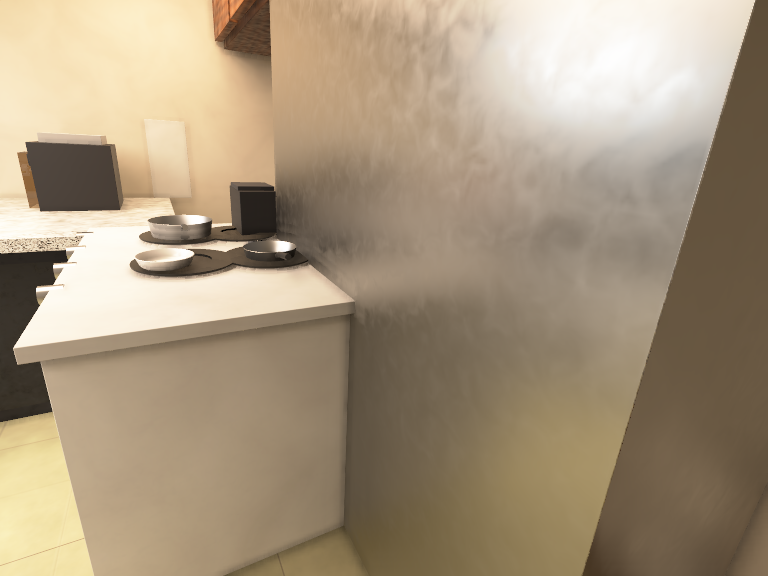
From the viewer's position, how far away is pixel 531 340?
62.7 centimetres

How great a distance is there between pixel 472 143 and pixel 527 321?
0.32 m

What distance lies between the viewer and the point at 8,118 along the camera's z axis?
8.030ft

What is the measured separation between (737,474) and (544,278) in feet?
2.22

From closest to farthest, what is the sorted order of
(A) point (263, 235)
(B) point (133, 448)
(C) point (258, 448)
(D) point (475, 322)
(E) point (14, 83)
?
(D) point (475, 322) → (B) point (133, 448) → (C) point (258, 448) → (A) point (263, 235) → (E) point (14, 83)

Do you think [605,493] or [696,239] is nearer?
[696,239]

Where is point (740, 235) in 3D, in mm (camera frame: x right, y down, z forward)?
(432, -64, 490)

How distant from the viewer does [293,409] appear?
1.25 m

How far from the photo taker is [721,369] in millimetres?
601

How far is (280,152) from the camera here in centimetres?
172.5

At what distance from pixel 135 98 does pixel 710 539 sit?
11.517ft

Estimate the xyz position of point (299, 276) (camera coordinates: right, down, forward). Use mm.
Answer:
(-291, -40, 1395)

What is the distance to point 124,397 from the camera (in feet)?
3.29

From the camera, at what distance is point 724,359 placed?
23.39 inches

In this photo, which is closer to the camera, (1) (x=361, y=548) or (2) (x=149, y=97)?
(1) (x=361, y=548)

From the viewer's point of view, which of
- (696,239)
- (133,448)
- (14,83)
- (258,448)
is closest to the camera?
(696,239)

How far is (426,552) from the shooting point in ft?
3.25

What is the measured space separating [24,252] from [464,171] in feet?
6.71

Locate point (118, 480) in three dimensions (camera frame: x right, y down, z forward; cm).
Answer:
(-69.6, 50.5, 106.1)

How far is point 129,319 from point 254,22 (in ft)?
6.24

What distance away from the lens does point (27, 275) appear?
1.83 metres

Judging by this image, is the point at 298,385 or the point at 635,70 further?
the point at 298,385

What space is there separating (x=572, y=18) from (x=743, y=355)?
56.0 centimetres
